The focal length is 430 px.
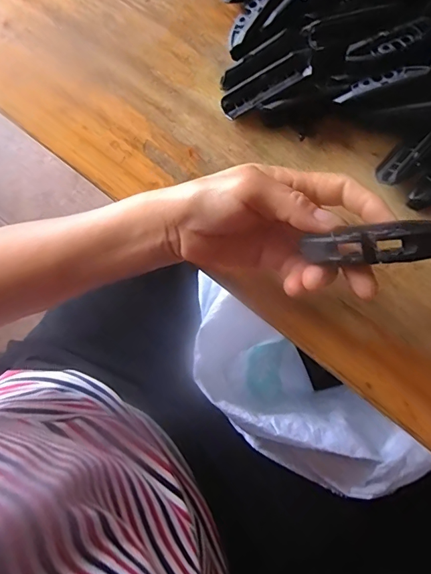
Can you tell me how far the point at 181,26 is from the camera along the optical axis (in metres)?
0.33

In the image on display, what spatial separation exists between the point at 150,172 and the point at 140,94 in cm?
6.6

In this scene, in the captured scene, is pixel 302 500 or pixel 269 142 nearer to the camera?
pixel 269 142

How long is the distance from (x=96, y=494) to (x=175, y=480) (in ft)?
0.35

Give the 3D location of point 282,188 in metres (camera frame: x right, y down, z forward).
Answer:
(0.039, -0.057, 0.241)

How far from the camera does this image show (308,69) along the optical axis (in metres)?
0.30

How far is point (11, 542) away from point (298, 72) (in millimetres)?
328

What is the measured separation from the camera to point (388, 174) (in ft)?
1.02

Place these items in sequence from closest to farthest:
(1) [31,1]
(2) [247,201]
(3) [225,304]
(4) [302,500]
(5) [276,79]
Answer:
1. (2) [247,201]
2. (5) [276,79]
3. (1) [31,1]
4. (3) [225,304]
5. (4) [302,500]

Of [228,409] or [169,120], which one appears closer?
[169,120]

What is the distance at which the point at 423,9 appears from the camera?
11.70 inches

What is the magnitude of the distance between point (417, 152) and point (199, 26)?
203 mm

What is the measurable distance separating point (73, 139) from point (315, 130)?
0.635ft

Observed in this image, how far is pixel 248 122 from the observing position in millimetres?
325

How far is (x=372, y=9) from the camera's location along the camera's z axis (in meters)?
0.29

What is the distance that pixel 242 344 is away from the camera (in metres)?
0.52

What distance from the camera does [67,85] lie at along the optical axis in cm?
33.1

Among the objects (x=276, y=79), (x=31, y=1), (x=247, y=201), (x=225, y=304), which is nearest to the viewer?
(x=247, y=201)

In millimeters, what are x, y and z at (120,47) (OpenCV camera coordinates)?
(-80, -202, 330)

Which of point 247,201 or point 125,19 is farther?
point 125,19

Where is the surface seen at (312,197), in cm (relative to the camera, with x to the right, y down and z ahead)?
(5.9, -5.6, 25.8)

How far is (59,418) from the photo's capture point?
36.5 cm

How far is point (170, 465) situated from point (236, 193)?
24.6 cm
